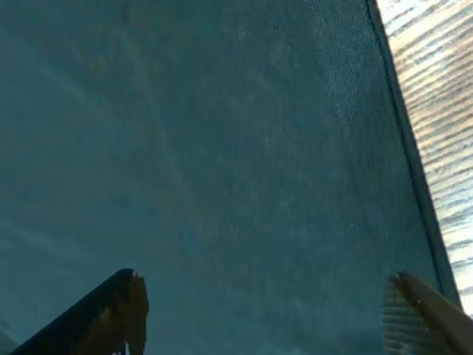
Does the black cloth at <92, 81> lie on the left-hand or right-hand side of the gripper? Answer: left
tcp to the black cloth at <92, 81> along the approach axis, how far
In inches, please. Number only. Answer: 6
